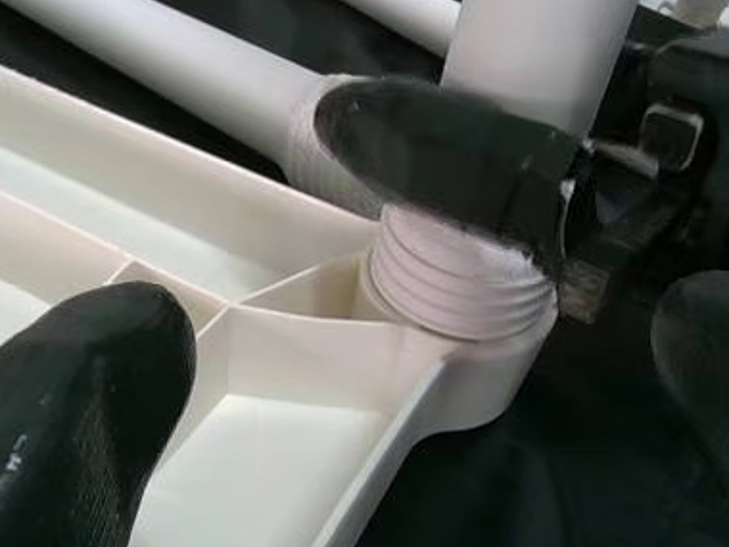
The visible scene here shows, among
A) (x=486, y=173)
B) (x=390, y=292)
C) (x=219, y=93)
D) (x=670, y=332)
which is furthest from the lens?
(x=219, y=93)

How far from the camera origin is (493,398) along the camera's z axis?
20.3cm

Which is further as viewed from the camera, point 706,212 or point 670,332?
point 706,212

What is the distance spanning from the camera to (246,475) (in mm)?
178

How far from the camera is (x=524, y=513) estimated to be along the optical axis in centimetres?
20.5

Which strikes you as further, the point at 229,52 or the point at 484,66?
the point at 229,52

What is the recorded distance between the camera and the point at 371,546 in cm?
19.0

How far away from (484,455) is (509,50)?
11.5 cm

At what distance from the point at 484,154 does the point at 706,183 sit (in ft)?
0.16

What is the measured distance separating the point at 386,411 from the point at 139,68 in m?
0.17

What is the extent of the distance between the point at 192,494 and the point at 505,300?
81 millimetres

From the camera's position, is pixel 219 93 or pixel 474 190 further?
pixel 219 93

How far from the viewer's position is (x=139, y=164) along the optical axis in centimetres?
23.3

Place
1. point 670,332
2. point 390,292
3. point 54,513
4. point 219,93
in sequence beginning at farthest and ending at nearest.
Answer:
point 219,93
point 390,292
point 670,332
point 54,513

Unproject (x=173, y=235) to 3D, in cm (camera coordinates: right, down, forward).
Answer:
(-5.7, -1.2, 23.6)

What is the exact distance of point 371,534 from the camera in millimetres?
192

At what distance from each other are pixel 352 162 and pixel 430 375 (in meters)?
0.05

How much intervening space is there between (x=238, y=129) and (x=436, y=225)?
0.397ft

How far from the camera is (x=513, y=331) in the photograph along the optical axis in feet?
0.61

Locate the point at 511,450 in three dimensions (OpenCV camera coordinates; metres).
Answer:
(0.041, 0.049, 0.219)

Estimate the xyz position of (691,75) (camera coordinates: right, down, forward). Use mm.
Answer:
(64, -39, 152)

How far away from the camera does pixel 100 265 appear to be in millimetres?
196

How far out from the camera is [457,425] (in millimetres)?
208
